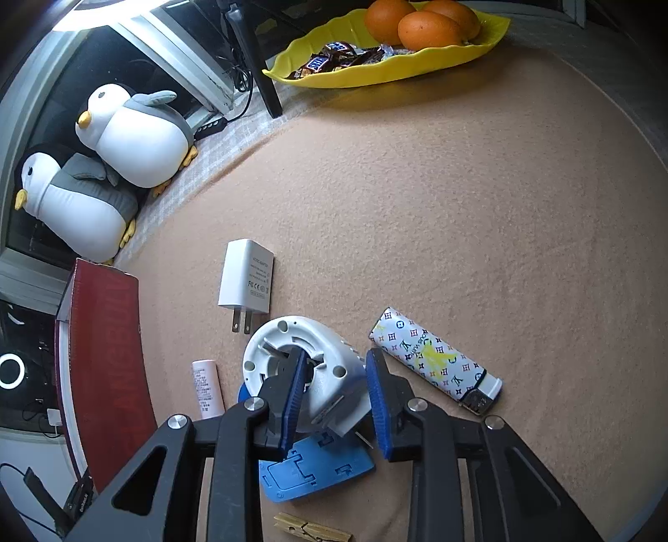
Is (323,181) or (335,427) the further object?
(323,181)

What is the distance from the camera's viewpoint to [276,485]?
132mm

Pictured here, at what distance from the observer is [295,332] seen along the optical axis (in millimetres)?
122

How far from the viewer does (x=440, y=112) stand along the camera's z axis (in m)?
0.175

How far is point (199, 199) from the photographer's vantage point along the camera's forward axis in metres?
0.263

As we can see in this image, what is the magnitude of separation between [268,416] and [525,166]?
223 millimetres

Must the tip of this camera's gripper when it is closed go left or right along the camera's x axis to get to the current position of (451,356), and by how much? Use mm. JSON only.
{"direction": "right", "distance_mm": 62}

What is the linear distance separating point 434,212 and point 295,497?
0.699 feet

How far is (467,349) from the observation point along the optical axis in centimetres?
13.4

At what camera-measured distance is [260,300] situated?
17.7cm

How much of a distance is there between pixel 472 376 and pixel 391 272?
0.266 ft

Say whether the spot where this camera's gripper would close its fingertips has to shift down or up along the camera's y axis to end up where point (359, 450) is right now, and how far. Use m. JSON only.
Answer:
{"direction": "down", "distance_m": 0.060}

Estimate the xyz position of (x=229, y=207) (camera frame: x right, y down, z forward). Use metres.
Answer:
(-0.106, -0.082, 0.235)

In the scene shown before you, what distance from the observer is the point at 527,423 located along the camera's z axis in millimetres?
107

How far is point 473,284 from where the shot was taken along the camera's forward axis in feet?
0.460

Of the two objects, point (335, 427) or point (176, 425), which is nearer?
point (176, 425)

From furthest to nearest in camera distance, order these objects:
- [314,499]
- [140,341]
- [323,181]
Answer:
[140,341], [323,181], [314,499]

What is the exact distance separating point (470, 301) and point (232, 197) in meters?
0.234

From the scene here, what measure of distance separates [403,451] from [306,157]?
230 millimetres

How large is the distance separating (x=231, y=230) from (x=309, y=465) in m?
0.207

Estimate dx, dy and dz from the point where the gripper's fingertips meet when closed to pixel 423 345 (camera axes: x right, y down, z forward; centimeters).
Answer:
(4.7, -0.6, 0.5)

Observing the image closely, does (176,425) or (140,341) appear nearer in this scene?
(176,425)

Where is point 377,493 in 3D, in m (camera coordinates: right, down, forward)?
(0.027, 0.134, 0.128)

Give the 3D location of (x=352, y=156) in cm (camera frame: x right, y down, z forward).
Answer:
(1.4, -11.1, 19.5)

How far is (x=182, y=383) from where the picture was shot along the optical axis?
21.0cm

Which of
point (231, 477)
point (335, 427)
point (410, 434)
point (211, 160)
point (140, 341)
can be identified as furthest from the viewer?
point (211, 160)

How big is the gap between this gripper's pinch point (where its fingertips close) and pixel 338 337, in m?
0.014
